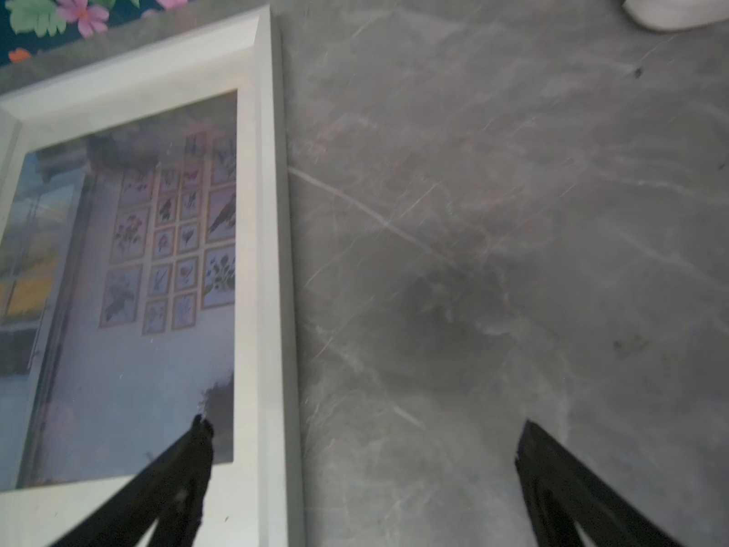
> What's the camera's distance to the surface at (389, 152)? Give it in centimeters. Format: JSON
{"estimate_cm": 25.0}
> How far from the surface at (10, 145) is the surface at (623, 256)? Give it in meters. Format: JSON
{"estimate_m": 0.616}
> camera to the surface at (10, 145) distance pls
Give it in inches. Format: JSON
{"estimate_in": 13.9}
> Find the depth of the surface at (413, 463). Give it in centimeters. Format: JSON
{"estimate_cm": 18.6}
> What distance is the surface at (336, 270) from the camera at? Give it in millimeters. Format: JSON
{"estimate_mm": 230}
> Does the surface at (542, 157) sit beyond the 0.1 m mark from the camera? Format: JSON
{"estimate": true}
